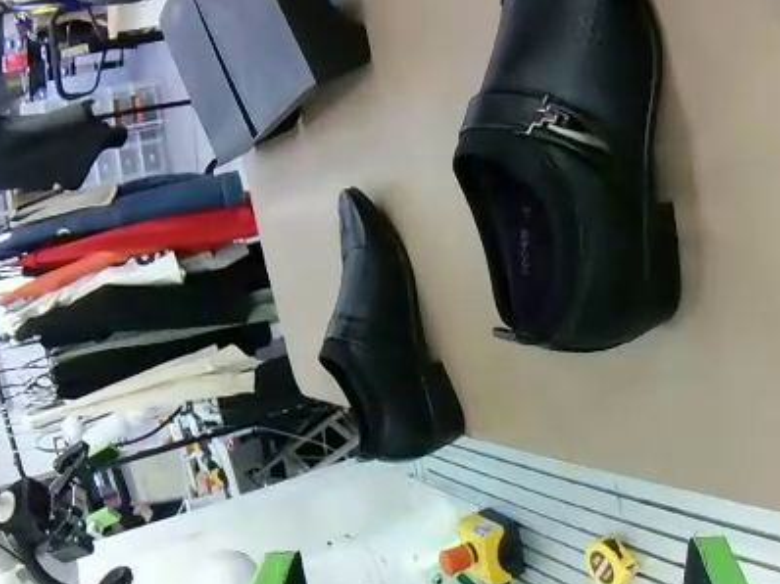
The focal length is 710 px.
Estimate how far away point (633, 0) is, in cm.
34.6
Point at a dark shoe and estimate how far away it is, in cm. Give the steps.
Location: (398, 390)
Endpoints: (341, 244), (416, 457)
Size in pixels = √((416 − 341)² + (457 − 244)²) = 226 px
Physical size ≈ 21.9 cm
Distance = focal length × physical size ÷ size in pixels = 710 × 21.9 ÷ 226 = 68.8 cm
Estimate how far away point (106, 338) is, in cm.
175.3
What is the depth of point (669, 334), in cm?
41.4
